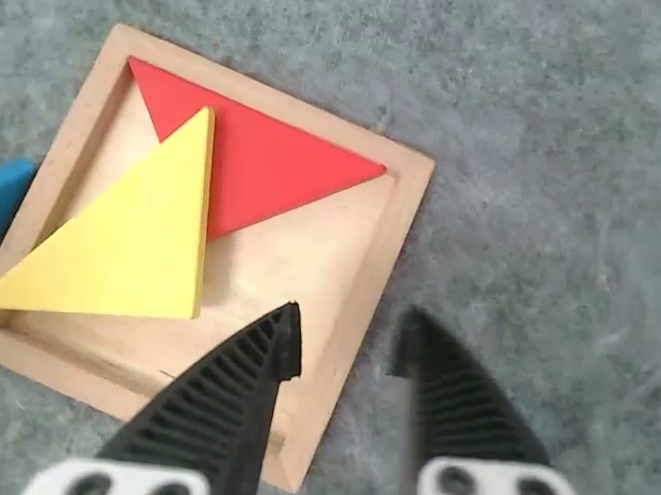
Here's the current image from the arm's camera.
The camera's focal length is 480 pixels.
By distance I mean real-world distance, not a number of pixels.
[INFO] distance from the point at (254, 22) to the point at (484, 160): 10.2 centimeters
[INFO] 3D distance between the point at (339, 258) and the point at (638, 26): 14.6 centimeters
[INFO] the point at (484, 160) z distance from camera: 18.1 centimeters
